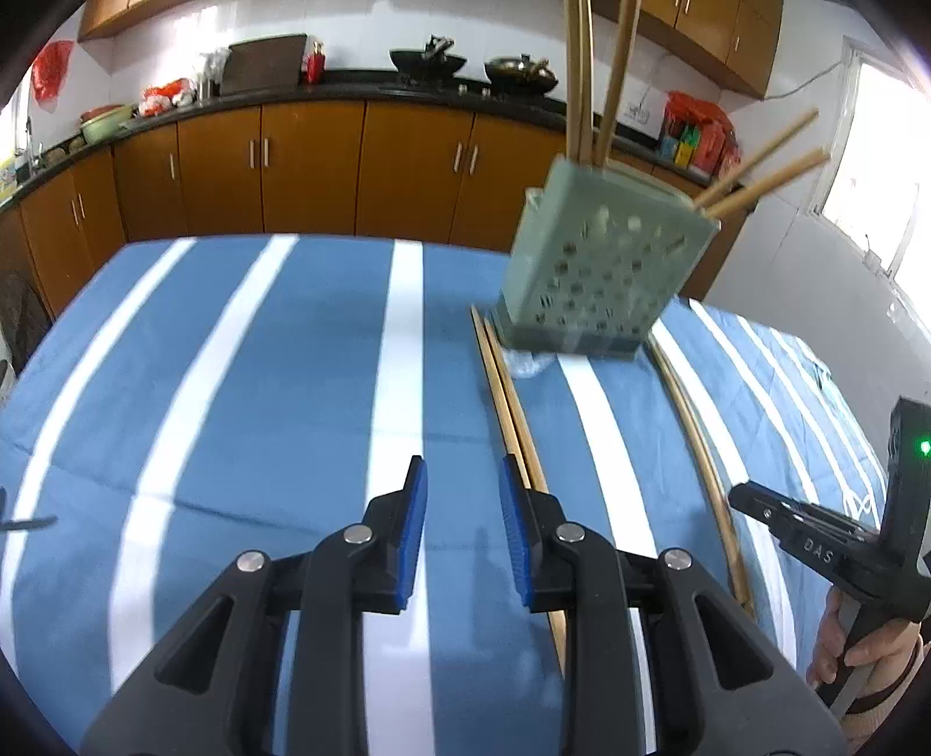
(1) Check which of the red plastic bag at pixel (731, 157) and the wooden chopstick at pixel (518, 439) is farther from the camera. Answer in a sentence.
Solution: Out of the red plastic bag at pixel (731, 157) and the wooden chopstick at pixel (518, 439), the one further from the camera is the red plastic bag.
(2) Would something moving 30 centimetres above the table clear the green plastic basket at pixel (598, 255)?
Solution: yes
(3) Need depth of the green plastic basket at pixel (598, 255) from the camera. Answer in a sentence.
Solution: The image puts the green plastic basket at pixel (598, 255) at a depth of 20.8 centimetres.
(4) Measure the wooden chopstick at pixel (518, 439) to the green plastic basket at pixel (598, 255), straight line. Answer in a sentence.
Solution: Measured point to point, the wooden chopstick at pixel (518, 439) and the green plastic basket at pixel (598, 255) are 12.6 centimetres apart.
